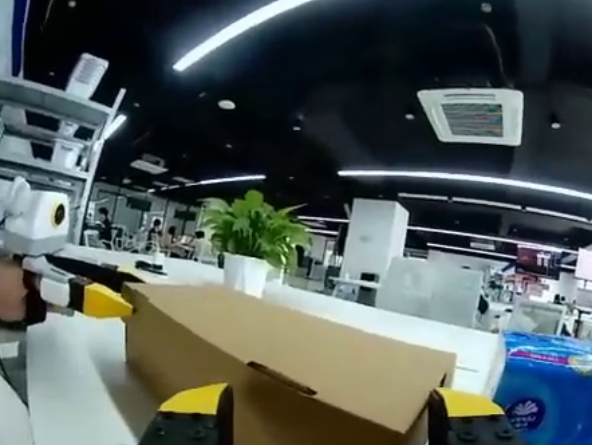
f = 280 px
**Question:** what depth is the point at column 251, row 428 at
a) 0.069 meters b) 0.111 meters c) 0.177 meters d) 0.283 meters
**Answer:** b)

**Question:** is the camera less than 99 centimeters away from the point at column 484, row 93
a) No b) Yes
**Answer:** a)

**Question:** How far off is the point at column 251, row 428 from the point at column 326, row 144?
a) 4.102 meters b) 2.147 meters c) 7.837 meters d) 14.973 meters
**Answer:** a)

